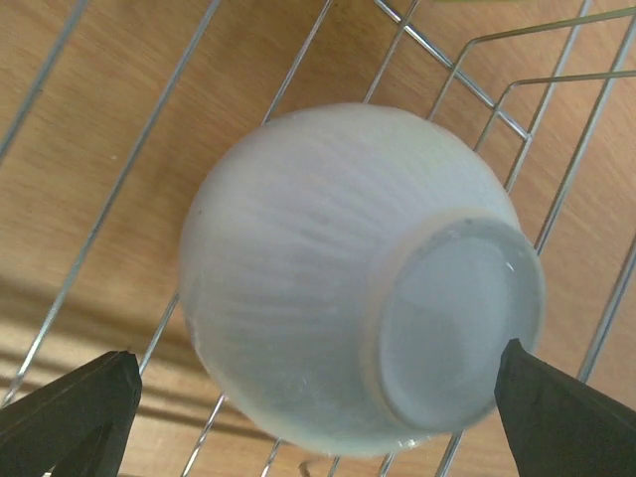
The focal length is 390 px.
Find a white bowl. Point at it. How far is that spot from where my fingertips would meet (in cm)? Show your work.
Where the fingertips would meet: at (317, 374), depth ≈ 9.5 cm
White bowl: at (348, 279), depth ≈ 8.5 cm
Forward = object depth − fingertip depth = 8.5 − 9.5 = -1.0 cm
Right of the fingertips ≈ 0.7 cm
Down from the fingertips ≈ -2.4 cm
Total distance = √(forward² + right² + down²) = √((-1.0)² + 0.7² + (-2.4)²) = 2.7 cm
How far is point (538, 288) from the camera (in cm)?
10.0
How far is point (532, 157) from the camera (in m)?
0.231
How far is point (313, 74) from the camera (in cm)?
16.7
